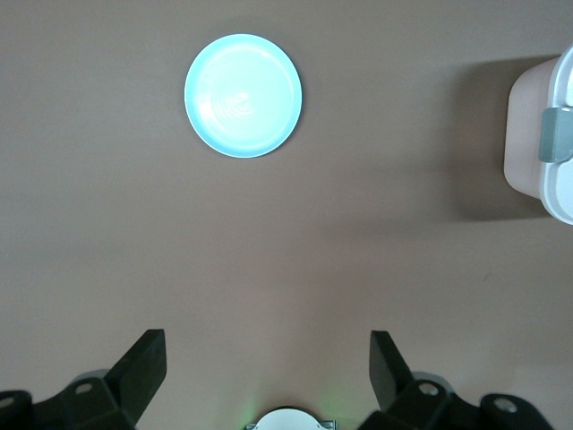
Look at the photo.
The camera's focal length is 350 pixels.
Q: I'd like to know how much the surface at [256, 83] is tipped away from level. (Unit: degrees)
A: 1
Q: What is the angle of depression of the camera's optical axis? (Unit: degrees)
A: 76
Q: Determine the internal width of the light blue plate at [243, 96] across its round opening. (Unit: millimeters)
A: 169
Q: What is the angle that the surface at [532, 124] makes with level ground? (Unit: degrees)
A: 82
